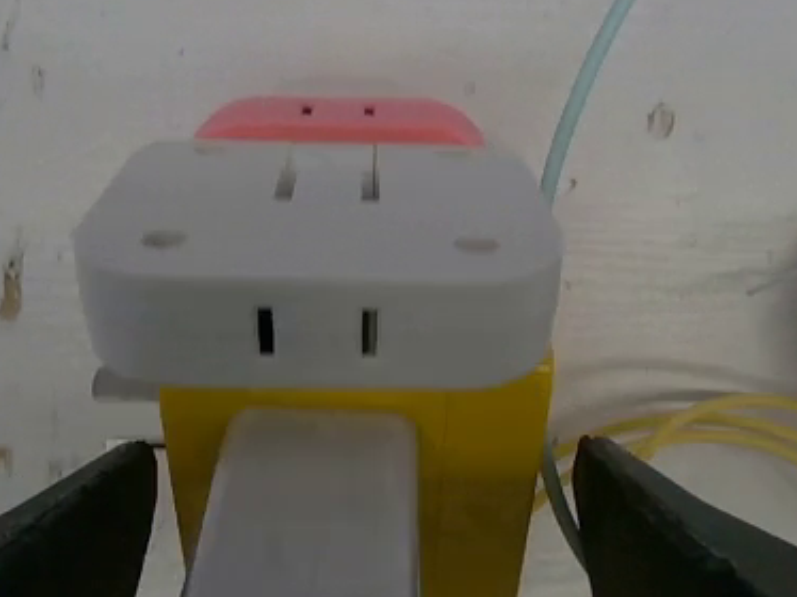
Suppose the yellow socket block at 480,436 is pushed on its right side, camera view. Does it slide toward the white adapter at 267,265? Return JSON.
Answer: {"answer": "yes"}
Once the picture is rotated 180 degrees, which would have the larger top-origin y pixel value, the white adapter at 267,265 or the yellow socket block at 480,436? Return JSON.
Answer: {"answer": "the white adapter"}
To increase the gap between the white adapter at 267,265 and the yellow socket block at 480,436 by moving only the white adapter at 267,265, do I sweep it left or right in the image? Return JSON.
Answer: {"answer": "left"}
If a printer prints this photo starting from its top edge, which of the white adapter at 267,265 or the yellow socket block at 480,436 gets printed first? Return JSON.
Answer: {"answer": "the white adapter"}
